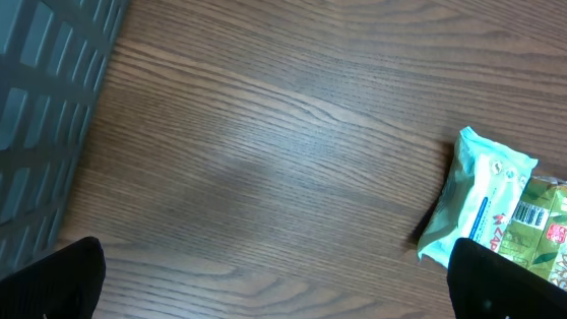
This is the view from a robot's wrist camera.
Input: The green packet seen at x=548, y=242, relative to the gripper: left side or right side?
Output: right
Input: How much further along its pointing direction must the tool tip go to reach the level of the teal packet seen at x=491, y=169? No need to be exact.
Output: 0.17 metres
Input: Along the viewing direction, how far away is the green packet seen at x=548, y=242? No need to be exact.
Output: 0.29 metres
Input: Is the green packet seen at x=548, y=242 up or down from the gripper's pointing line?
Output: down
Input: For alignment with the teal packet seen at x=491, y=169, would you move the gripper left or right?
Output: right
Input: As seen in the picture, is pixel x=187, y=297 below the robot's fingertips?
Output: yes
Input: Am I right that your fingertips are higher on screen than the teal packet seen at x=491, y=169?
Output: no
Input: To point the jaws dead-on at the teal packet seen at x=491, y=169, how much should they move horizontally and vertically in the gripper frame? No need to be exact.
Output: right 0.19 metres; down 0.07 metres
